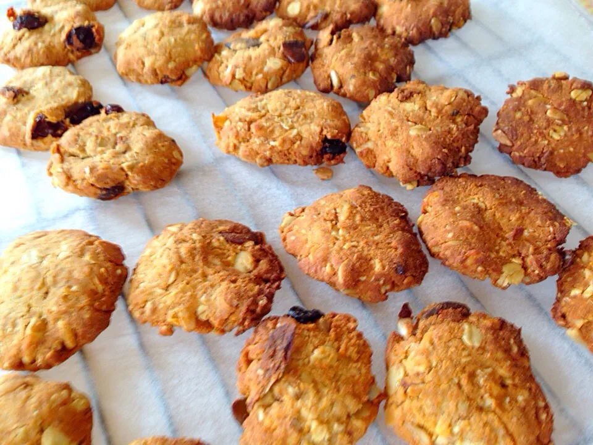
approx. length of the pale cookie located at (x=356, y=243)	6.2 centimetres.
the golden brown cookie located at (x=493, y=229) measured width	6.0 centimetres.
the cookie located at (x=205, y=278) grip opening	6.1 centimetres.
spatial distance the pale cookie located at (x=356, y=243) to the cookie located at (x=205, y=278)	6.2 centimetres.
